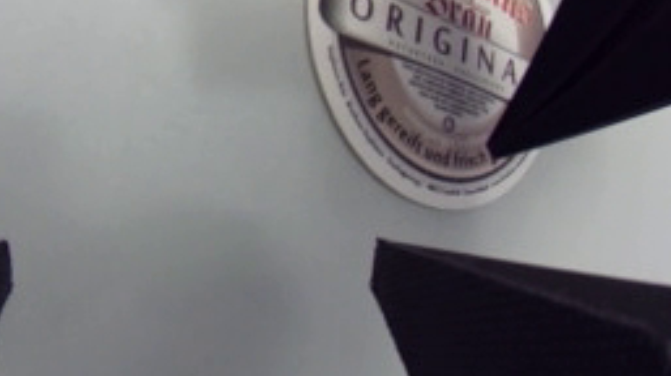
point (x=238, y=223) distance from lens = 14.0 cm
distance from camera to point (x=513, y=69) = 18.7 cm
farther object (point (x=557, y=288) | point (x=236, y=108)) = point (x=236, y=108)
point (x=103, y=372) distance to camera = 12.5 cm
point (x=557, y=288) ↔ point (x=236, y=108) distance = 9.0 cm
line length point (x=103, y=372) to point (x=513, y=69) = 15.0 cm
